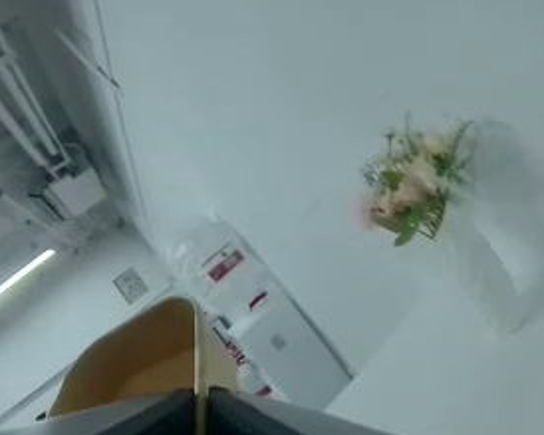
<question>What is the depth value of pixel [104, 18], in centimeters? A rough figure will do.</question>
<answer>95</answer>
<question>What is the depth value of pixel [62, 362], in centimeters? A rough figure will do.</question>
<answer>393</answer>
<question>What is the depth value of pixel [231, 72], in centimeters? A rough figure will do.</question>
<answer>68</answer>
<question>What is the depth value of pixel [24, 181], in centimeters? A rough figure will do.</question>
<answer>260</answer>
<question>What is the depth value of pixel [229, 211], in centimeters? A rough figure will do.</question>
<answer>125</answer>
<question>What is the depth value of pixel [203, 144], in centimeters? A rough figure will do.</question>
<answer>103</answer>
